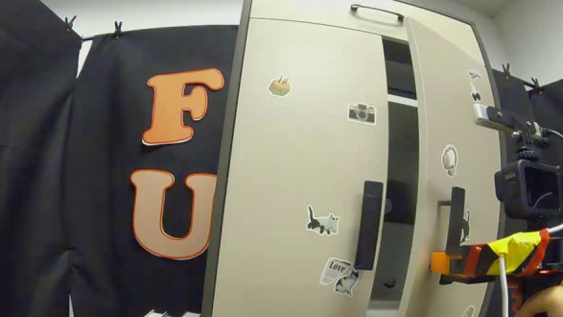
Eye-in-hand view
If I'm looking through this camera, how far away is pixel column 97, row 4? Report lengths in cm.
110.8 cm
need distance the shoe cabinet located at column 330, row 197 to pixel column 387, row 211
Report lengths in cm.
35.6 cm
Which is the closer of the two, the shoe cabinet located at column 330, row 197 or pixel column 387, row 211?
the shoe cabinet located at column 330, row 197
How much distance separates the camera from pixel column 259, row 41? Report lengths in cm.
53.0 cm
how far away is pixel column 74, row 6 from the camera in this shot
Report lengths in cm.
106.1 cm
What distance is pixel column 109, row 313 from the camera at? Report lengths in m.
0.842 m
